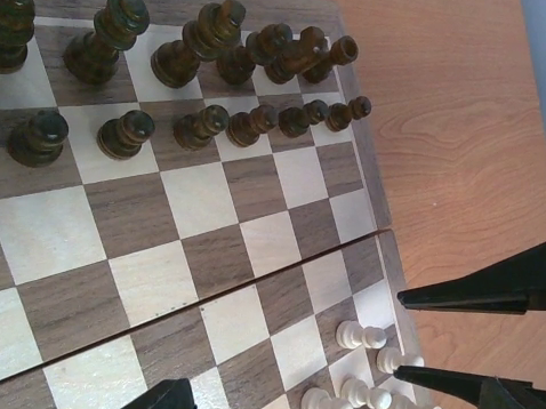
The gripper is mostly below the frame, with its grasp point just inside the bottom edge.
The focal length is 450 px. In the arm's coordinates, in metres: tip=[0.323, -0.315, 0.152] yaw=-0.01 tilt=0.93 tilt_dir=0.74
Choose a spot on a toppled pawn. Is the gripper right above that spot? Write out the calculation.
Toppled pawn: at (37, 139)
Spot straight below the gripper: (136, 362)
Gap right in the picture ≈ -0.045 m
Gap up in the picture ≈ 0.073 m
Picture right, in the arm's axes = (cos(yaw), sin(yaw)) = (cos(-0.01), sin(-0.01)) = (1.000, -0.010)
Picture up, in the arm's axes = (-sin(yaw), cos(yaw)) = (0.010, 1.000)
Move = gap right * picture right + gap up * picture up = -0.045 * (1.000, -0.010) + 0.073 * (0.010, 1.000) = (-0.044, 0.073) m
Target = tip + move = (0.323, -0.315) + (-0.044, 0.073) = (0.279, -0.242) m
Distance to move = sqrt((-0.044)^2 + 0.073^2) = 0.085 m
Lined up (within 0.02 m)? 0.085 >= 0.02, so no
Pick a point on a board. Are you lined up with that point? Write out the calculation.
Board: at (255, 345)
Spot straight below the gripper: (136, 362)
Gap right in the picture ≈ 0.055 m
Gap up in the picture ≈ 0.004 m
Picture right, in the arm's axes = (cos(yaw), sin(yaw)) = (cos(-0.01), sin(-0.01)) = (1.000, -0.010)
Picture up, in the arm's axes = (-sin(yaw), cos(yaw)) = (0.010, 1.000)
Move = gap right * picture right + gap up * picture up = 0.055 * (1.000, -0.010) + 0.004 * (0.010, 1.000) = (0.055, 0.003) m
Target = tip + move = (0.323, -0.315) + (0.055, 0.003) = (0.378, -0.312) m
Distance to move = sqrt(0.055^2 + 0.003^2) = 0.055 m
Lined up (within 0.02 m)? 0.055 >= 0.02, so no
